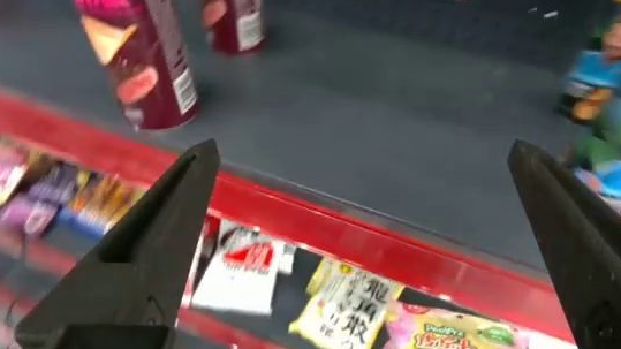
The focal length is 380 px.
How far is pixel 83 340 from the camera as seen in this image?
0.069 meters

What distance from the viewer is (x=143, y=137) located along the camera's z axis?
1.099 ft

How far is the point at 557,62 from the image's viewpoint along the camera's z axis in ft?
1.365

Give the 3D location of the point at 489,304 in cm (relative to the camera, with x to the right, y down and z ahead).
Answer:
(12.5, 9.1, 26.0)

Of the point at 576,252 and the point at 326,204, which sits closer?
the point at 576,252

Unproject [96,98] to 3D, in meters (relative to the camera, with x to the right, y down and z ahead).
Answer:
(-0.203, -0.073, 0.373)

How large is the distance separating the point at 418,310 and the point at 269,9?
440 millimetres

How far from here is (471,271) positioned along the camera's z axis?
255 millimetres

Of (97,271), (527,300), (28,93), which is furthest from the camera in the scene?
(28,93)

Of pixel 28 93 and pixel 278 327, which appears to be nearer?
pixel 28 93

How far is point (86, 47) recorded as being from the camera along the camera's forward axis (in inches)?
17.31

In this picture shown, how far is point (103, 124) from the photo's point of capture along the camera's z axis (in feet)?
1.137

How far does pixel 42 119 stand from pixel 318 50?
0.282 metres

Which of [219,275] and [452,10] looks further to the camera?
[219,275]

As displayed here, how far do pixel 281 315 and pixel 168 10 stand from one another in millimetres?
518

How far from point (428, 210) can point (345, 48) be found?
9.53 inches

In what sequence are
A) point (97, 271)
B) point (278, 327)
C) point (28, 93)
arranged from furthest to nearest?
point (278, 327), point (28, 93), point (97, 271)

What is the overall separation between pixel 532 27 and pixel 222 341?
640mm

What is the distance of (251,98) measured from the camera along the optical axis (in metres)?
0.376

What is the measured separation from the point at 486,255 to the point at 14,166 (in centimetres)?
94.4

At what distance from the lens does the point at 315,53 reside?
1.431 feet

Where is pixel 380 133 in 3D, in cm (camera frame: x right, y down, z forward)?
(6.5, -3.8, 34.3)

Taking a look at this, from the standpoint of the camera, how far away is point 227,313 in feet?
2.162
